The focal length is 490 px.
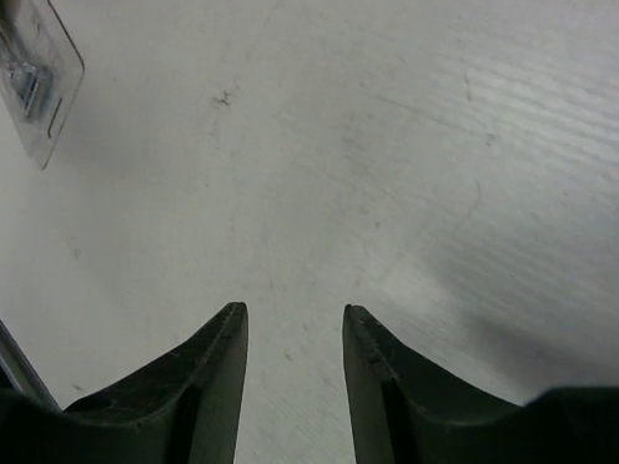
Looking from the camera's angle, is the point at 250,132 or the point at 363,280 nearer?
the point at 363,280

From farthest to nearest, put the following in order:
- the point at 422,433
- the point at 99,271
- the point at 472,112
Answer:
the point at 99,271 → the point at 472,112 → the point at 422,433

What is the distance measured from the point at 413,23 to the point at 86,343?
311mm

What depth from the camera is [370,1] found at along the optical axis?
0.642ft

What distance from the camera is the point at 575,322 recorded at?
0.155 m

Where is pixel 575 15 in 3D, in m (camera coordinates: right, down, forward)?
(0.081, -0.066, 0.152)

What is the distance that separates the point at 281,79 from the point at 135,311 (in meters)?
0.179

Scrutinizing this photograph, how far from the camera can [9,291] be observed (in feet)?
1.469

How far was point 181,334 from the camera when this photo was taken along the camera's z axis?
283 millimetres

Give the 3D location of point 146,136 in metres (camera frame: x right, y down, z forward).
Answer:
(-0.098, -0.057, 0.294)

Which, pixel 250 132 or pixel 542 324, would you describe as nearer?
pixel 542 324

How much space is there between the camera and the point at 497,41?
0.166 metres

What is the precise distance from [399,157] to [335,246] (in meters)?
0.047

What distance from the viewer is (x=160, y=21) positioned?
280 mm

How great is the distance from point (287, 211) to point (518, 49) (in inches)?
4.46

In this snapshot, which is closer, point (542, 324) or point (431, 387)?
point (431, 387)

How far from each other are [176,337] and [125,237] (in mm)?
77

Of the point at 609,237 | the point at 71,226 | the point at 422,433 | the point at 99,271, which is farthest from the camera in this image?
the point at 71,226

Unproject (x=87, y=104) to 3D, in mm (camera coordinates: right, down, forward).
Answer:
(-154, -89, 338)

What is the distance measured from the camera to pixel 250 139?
0.789 feet

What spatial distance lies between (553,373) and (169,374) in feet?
0.422

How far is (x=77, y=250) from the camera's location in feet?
1.172

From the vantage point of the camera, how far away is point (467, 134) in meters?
0.174
